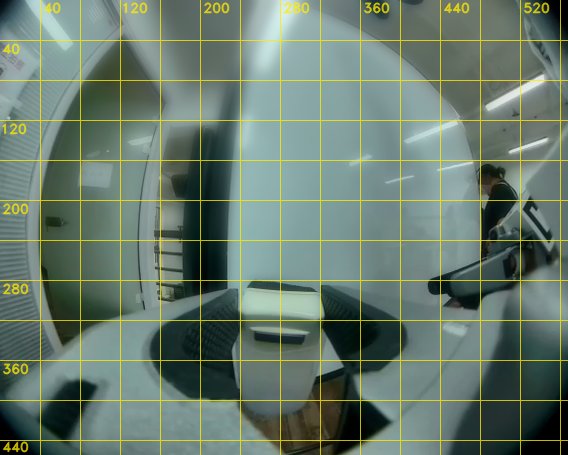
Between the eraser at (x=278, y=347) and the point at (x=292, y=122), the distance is 8.2 in.
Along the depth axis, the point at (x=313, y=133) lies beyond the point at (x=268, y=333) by 3.3 in.
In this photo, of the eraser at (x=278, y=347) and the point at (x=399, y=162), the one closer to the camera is the eraser at (x=278, y=347).
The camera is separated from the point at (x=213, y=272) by 5.0 in.
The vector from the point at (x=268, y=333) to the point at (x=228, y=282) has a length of 3.0 in.
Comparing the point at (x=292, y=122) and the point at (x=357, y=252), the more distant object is the point at (x=357, y=252).
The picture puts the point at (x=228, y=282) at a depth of 5.3 in.
